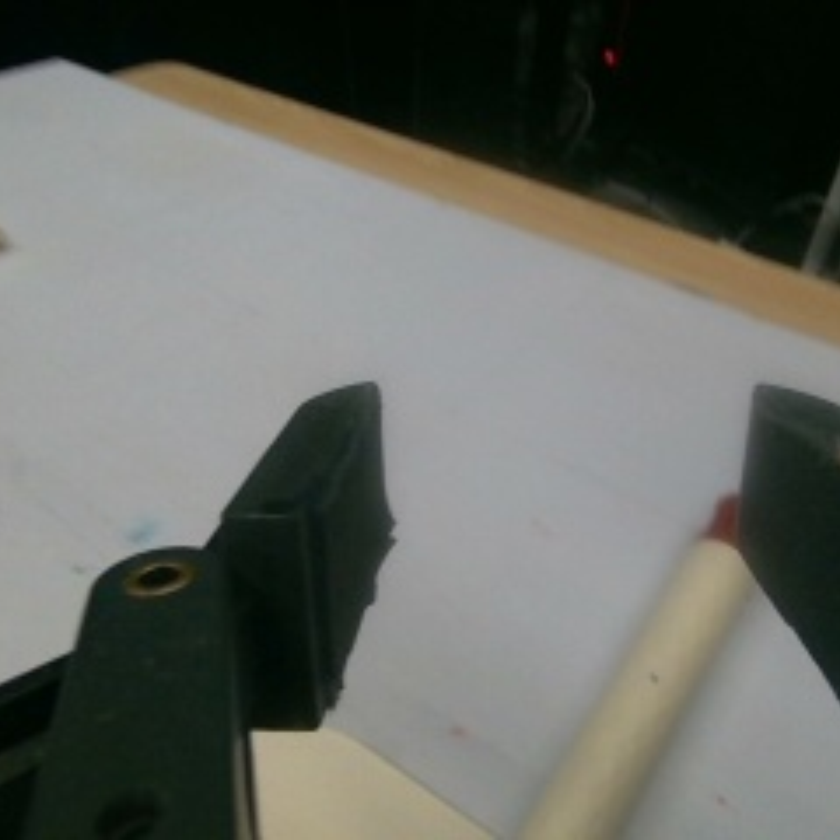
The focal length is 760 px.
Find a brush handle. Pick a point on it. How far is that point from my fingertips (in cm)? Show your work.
Where the fingertips would meet: at (563, 464), depth ≈ 11.2 cm
Brush handle: at (603, 771), depth ≈ 20.7 cm
Forward = object depth − fingertip depth = 20.7 − 11.2 = 9.5 cm
Right of the fingertips ≈ 1.9 cm
Down from the fingertips ≈ 9.0 cm
Straight-line distance = √(forward² + right² + down²) = √(9.5² + 1.9² + 9.0²) = 13.2 cm
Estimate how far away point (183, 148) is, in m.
0.50
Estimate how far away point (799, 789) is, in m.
0.21
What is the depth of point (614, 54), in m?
1.79
